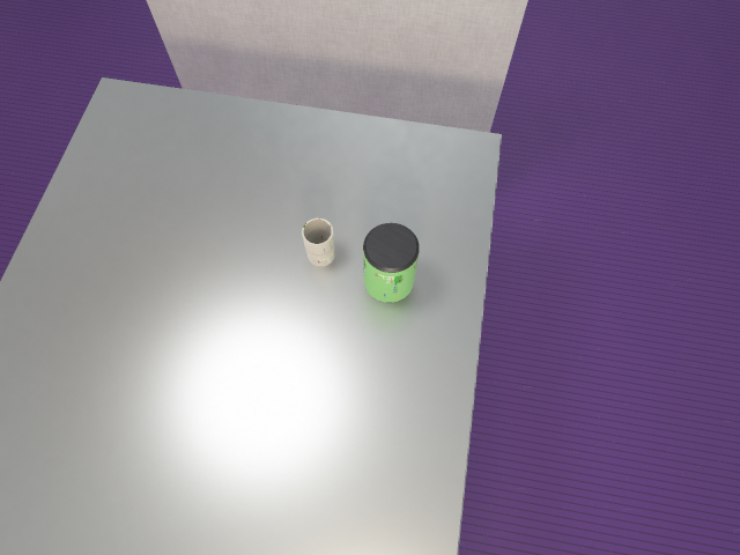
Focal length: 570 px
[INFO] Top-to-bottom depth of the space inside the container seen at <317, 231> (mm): 68 millimetres
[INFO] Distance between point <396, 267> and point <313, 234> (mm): 166 millimetres
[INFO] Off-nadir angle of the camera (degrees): 25°
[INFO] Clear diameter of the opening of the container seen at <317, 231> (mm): 39 millimetres
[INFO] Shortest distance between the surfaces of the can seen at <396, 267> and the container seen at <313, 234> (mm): 51 millimetres
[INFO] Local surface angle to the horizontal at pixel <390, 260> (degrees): 0°
